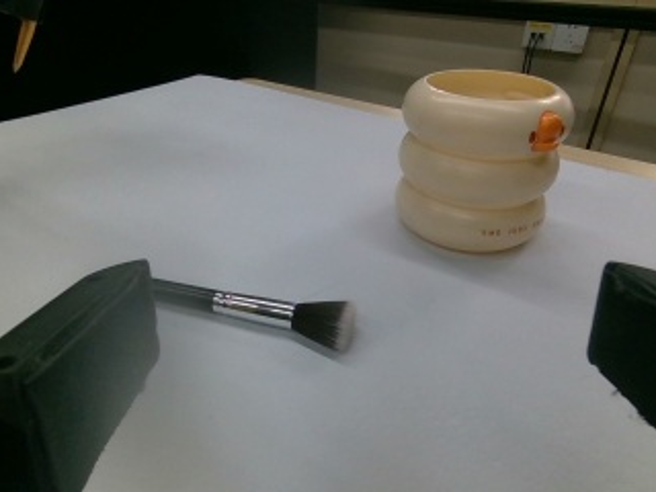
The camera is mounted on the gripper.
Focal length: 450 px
Prompt: Find the true width of the cream ringed holder near (480, 150). Tell me briefly.
Response: Maybe 0.097 m.

Prompt: Distance of the cream ringed holder near (480, 150) from the lens? Tell me briefly.
Response: It's about 0.251 m away.

Prompt: What distance separates the black makeup brush near (257, 306) from the cream ringed holder near (480, 150)? Tell me briefly.
Response: The distance is about 0.151 m.

